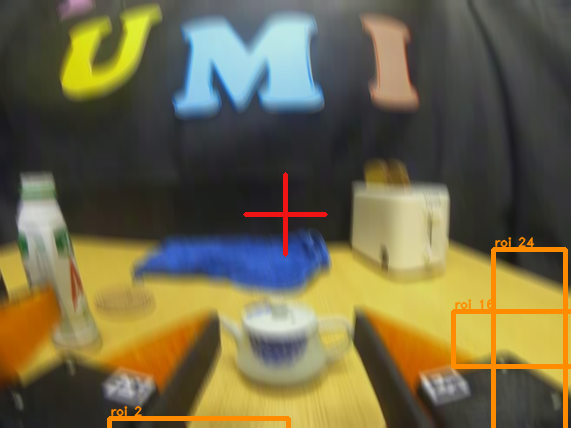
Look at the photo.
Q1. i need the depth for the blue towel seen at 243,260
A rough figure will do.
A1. ~0.49 m

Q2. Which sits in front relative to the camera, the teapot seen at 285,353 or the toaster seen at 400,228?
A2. The teapot

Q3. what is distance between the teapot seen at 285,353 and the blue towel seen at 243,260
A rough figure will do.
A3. ~0.31 m

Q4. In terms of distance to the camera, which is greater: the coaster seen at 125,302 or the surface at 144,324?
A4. The coaster seen at 125,302

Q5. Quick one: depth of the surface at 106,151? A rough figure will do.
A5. ~0.58 m

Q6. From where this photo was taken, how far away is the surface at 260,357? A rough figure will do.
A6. ~0.19 m

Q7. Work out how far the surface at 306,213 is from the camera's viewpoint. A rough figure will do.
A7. ~0.67 m

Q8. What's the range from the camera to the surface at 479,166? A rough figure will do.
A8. ~0.62 m

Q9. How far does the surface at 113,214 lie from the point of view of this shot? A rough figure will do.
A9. ~0.62 m

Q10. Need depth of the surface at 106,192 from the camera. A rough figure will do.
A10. ~0.61 m

